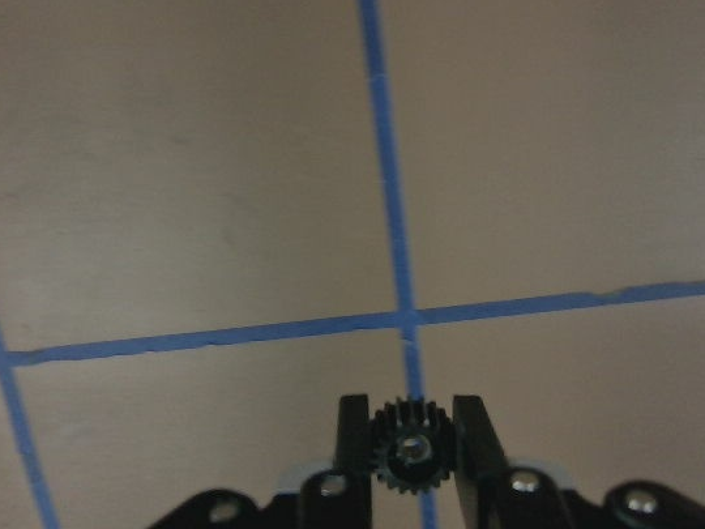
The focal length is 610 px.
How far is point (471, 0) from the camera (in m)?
0.306
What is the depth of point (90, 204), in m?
0.330
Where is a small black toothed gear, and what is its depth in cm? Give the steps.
Location: (413, 436)
Edges: (412, 400), (412, 493)
Apparent span = 493 - 400 = 93 px
Physical span: about 2.1 cm
Distance from the camera = focal length * physical span / apparent span = 610 * 2.1 / 93 = 13.8 cm
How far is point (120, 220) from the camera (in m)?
0.332
